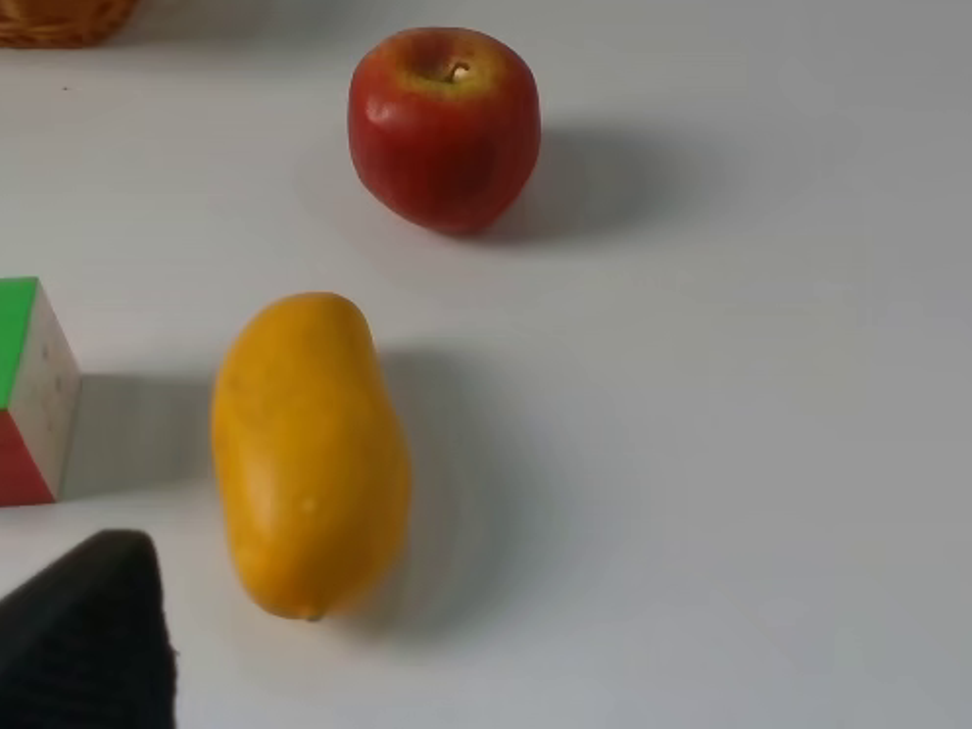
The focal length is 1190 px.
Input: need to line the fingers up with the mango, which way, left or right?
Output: Left
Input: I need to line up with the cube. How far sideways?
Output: Left by 17 cm
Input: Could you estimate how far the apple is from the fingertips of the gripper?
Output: 34 cm
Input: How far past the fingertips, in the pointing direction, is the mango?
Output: 21 cm
